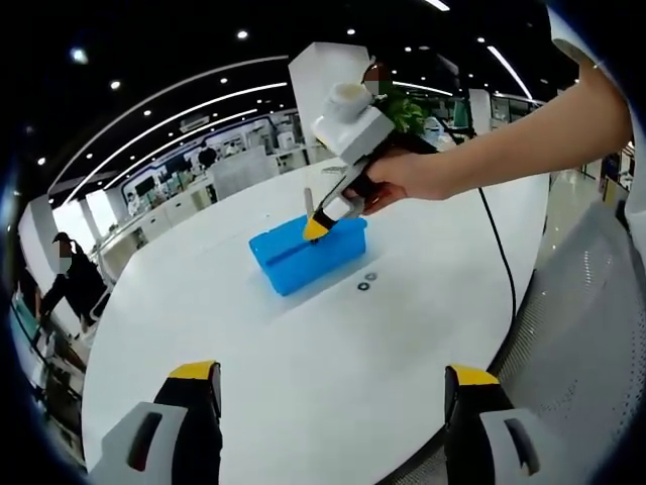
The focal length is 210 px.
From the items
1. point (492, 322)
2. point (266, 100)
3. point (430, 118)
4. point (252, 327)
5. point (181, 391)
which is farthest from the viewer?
point (266, 100)

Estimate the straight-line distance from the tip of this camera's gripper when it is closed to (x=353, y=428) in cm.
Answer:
9.1

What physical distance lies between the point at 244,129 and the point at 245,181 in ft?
13.005

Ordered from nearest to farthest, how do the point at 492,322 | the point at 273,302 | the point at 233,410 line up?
the point at 233,410 < the point at 492,322 < the point at 273,302

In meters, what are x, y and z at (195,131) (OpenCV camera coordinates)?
(-3.340, -3.127, 3.599)

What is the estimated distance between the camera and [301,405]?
0.168 m

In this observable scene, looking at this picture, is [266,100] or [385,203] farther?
[266,100]

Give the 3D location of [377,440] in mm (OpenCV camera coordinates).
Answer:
(36, 150, 130)

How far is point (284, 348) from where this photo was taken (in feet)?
0.746

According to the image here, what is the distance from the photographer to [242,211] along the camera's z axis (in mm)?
681

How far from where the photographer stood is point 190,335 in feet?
0.857

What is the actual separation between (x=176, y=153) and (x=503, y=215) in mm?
5897

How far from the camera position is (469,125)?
126.3 centimetres

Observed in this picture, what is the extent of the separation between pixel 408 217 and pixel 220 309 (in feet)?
1.290

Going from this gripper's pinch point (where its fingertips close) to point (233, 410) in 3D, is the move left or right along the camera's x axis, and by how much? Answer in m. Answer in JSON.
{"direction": "left", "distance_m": 0.110}

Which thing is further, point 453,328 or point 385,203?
point 385,203

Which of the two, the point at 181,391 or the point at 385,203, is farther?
the point at 385,203

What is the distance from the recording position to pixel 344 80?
84.00 inches

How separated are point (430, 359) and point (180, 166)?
5.767m

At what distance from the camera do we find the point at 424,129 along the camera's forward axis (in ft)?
2.086

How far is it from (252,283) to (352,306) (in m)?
0.179

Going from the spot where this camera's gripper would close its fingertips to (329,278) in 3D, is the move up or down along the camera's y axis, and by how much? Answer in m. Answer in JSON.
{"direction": "up", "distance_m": 0.034}

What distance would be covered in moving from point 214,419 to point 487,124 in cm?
643.7

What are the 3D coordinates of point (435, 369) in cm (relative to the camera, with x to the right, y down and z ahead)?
(9.8, 10.4, 17.0)

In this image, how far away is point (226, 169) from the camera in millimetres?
1396

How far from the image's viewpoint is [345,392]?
0.570 feet

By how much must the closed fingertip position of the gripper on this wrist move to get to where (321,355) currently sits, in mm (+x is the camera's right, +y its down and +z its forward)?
(-17, 42, 97)
